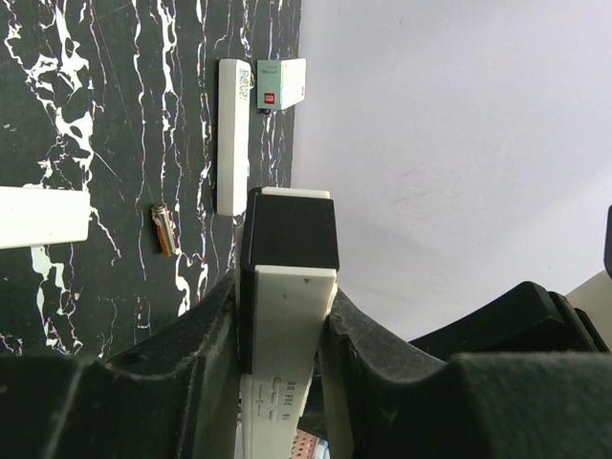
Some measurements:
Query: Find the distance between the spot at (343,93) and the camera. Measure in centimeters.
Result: 72.9 cm
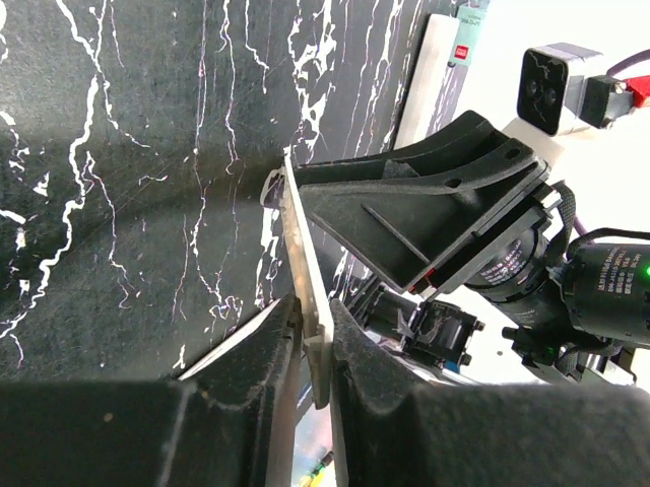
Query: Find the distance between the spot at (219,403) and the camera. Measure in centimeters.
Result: 4.2 cm
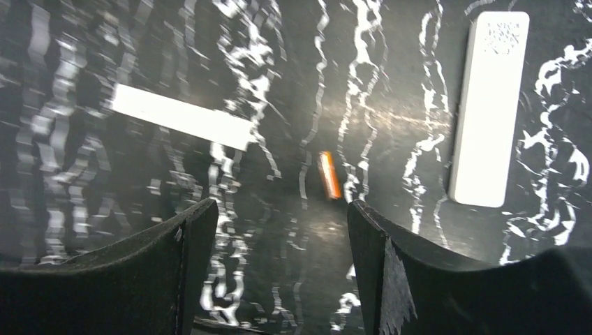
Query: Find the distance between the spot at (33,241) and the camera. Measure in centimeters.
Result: 35.1 cm
